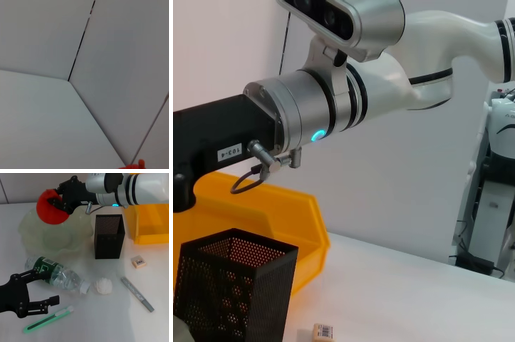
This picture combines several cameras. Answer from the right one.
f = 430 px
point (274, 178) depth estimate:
0.91 meters
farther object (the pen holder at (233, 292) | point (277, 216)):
point (277, 216)
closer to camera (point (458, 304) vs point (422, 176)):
point (458, 304)
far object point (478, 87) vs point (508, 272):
point (508, 272)
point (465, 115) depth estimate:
0.80 meters
